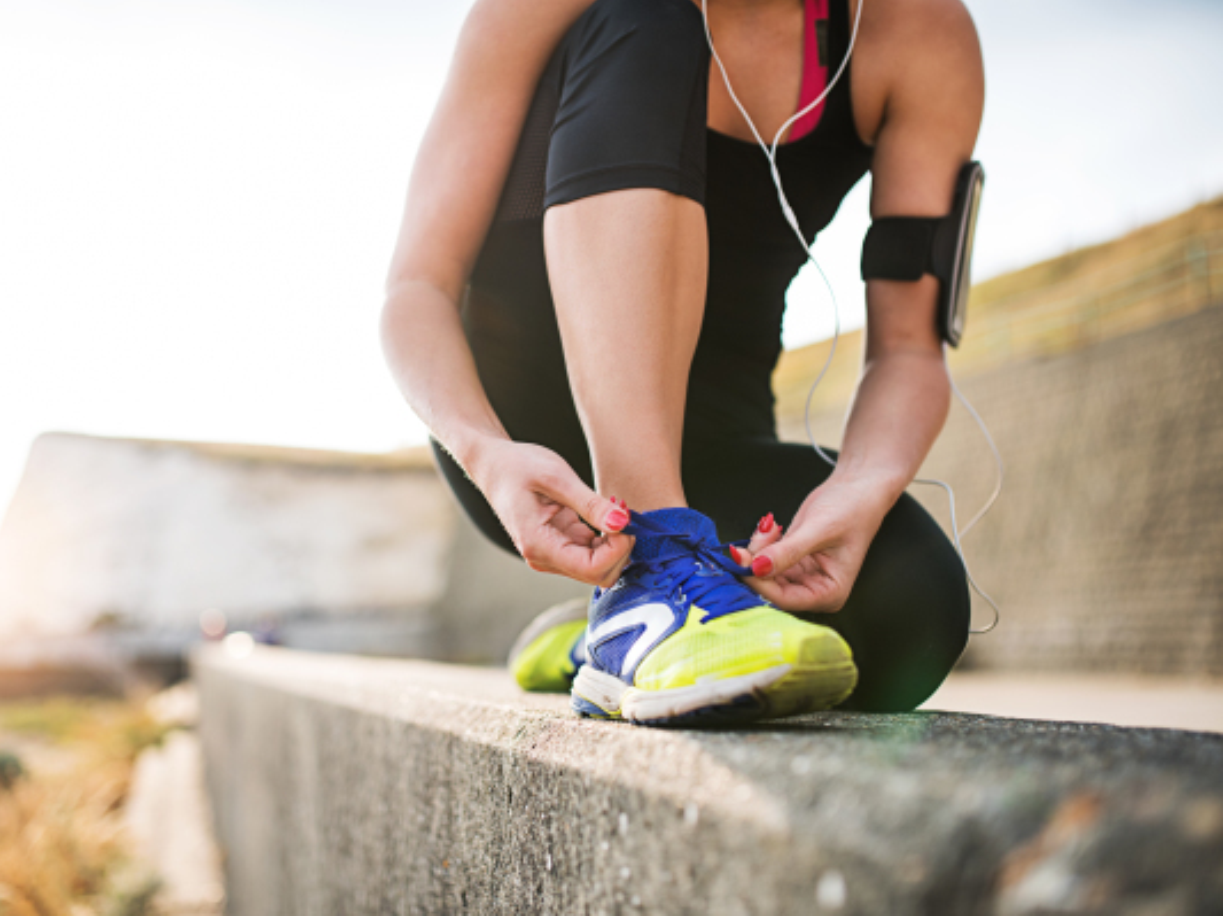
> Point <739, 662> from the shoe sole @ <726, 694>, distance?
That's roughly 2.1 cm.
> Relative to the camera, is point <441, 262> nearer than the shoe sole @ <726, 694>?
No.
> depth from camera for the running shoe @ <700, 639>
63.6 cm, roughly.
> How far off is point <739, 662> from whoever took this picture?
The camera is 60.0 cm from point <739, 662>.
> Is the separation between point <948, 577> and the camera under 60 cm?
No.
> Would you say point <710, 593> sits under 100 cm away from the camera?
Yes.
